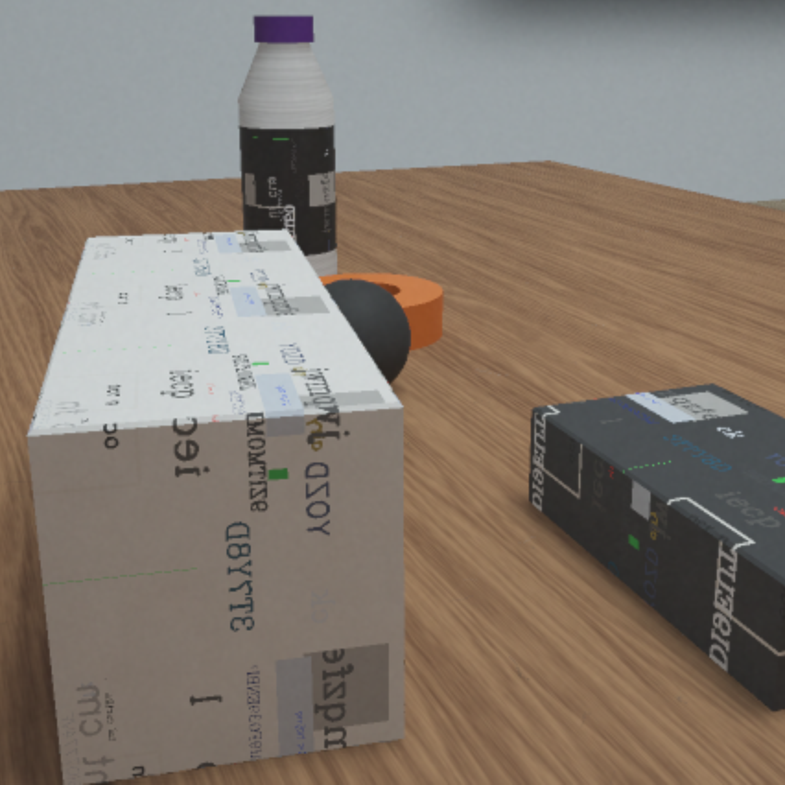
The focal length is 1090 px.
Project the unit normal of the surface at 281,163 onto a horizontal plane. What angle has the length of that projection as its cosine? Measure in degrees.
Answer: 0 deg.
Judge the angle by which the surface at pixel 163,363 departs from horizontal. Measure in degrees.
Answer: 0 deg.
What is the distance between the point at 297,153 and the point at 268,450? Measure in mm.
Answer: 383 mm.
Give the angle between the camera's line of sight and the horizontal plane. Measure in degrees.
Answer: 19 deg.
